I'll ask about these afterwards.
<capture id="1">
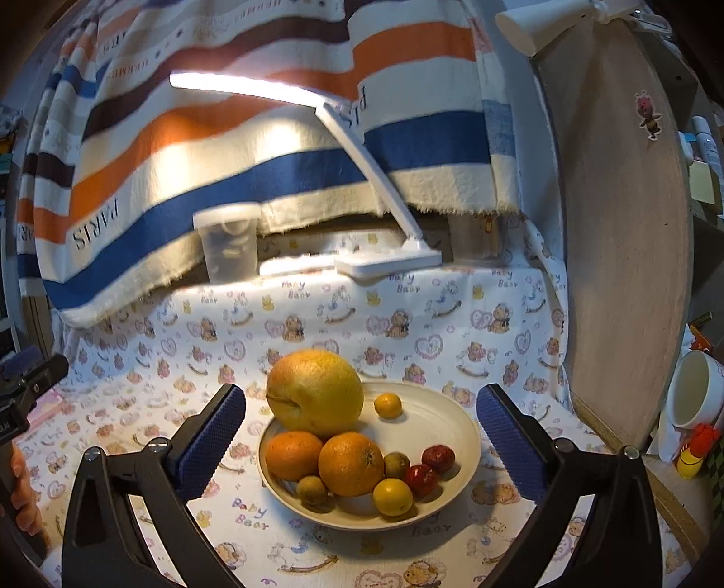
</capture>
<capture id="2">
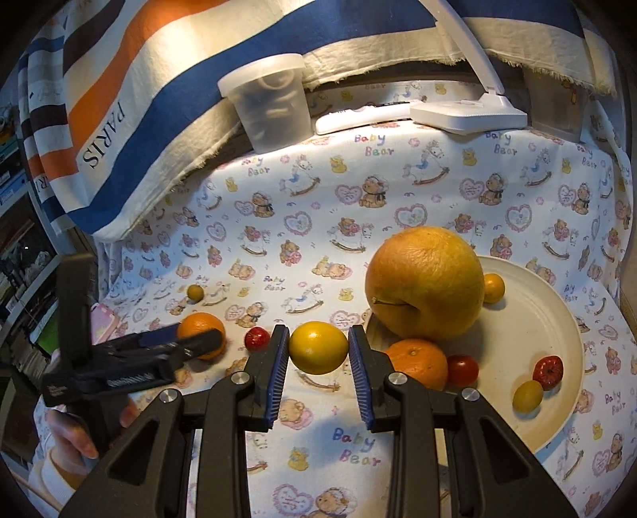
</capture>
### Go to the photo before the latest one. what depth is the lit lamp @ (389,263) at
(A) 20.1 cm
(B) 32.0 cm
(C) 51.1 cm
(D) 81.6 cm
B

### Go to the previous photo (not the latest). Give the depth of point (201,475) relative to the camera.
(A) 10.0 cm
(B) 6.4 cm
B

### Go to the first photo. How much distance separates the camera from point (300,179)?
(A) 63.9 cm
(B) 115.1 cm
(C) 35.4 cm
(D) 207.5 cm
C

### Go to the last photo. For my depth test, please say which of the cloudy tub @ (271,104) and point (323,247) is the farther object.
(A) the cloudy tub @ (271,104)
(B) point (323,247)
B

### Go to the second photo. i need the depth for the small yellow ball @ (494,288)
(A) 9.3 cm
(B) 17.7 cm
B

